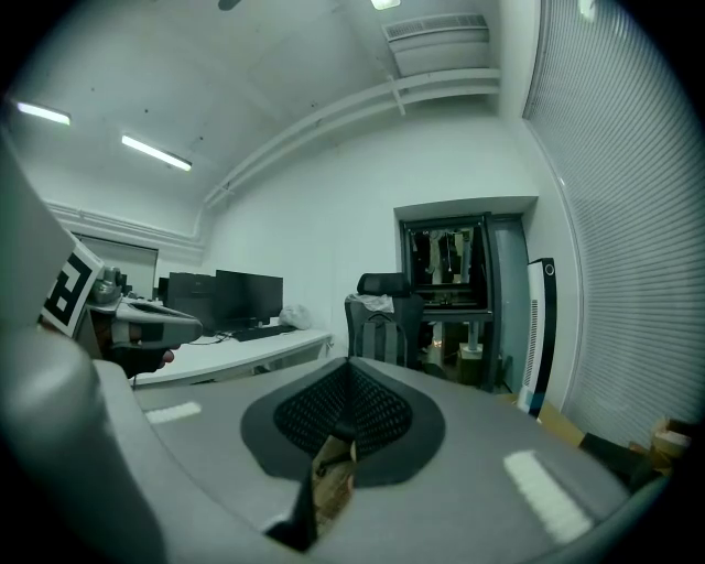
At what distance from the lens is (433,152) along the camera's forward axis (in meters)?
1.145

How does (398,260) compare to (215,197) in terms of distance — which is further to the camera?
(215,197)

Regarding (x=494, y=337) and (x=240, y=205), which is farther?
(x=240, y=205)

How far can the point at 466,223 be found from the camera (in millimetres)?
1215

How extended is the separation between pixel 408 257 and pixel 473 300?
0.734m

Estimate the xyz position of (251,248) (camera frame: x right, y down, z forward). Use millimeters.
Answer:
(-1365, -409, 2136)

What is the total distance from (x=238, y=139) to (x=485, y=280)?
3.544 m

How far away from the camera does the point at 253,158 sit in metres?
1.725

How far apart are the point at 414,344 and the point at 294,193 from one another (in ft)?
6.574

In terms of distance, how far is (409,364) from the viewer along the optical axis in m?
0.867

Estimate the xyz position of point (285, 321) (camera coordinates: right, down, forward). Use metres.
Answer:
(-0.533, 0.369, 1.338)

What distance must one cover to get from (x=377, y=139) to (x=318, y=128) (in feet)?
2.065

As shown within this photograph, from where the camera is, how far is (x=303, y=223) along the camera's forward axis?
1707 mm

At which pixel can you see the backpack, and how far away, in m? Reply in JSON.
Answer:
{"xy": [381, 337], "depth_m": 0.878}

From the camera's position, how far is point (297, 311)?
1431 millimetres

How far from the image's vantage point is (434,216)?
1.309 m

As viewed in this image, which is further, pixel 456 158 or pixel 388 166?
pixel 388 166

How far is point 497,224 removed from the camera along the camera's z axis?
1.144 meters
